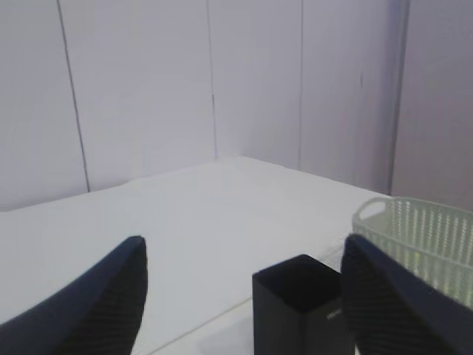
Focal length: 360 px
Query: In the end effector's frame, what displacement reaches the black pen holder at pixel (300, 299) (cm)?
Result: Right by 5.5 centimeters, down by 16.0 centimeters and forward by 16.5 centimeters
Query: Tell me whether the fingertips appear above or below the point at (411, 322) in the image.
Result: Above
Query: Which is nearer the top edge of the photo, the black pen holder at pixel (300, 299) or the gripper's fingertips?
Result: The gripper's fingertips
